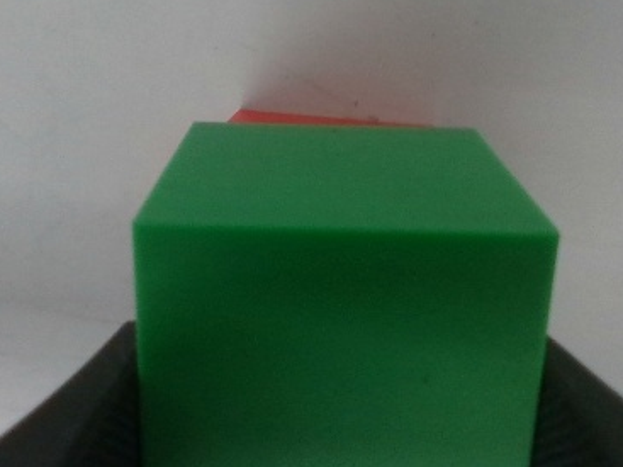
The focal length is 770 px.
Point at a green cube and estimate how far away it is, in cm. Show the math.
Pixel: (348, 245)
Endpoints: (138, 303), (547, 303)
Size in pixels = 547 - 138 = 409 px
Real size ≈ 5.4 cm
Distance from the camera = focal length × real size / size in pixels = 770 × 5.4 / 409 = 10.2 cm
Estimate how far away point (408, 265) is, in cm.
10.0
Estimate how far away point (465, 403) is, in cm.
10.4
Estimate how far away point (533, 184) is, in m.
0.202
